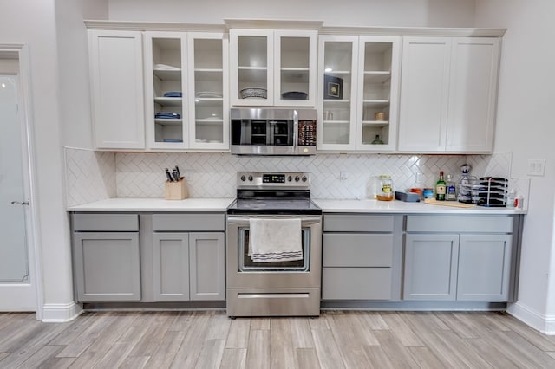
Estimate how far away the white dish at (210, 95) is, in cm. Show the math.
Edge pixels: (195, 94), (222, 95)
Physical span ~ 25.9 cm
Apparent span = sqrt((222 - 195)**2 + (95 - 94)**2) = 27 px
Focal length ~ 260 px
Distance = focal length * physical span / apparent span = 260 * 25.9 / 27 = 249.4 cm
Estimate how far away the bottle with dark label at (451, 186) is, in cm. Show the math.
Edge pixels: (451, 174), (451, 200)
Physical span ~ 27.3 cm
Apparent span = 200 - 174 = 26 px
Distance = focal length * physical span / apparent span = 260 * 27.3 / 26 = 273.0 cm
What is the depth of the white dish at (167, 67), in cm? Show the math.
Edge pixels: (154, 67), (180, 68)
Physical span ~ 24.9 cm
Apparent span = sqrt((180 - 154)**2 + (68 - 67)**2) = 26 px
Distance = focal length * physical span / apparent span = 260 * 24.9 / 26 = 249.0 cm
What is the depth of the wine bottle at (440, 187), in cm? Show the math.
Edge pixels: (442, 170), (439, 200)
Physical span ~ 31.5 cm
Apparent span = sqrt((442 - 439)**2 + (200 - 170)**2) = 30 px
Distance = focal length * physical span / apparent span = 260 * 31.5 / 30 = 273.0 cm
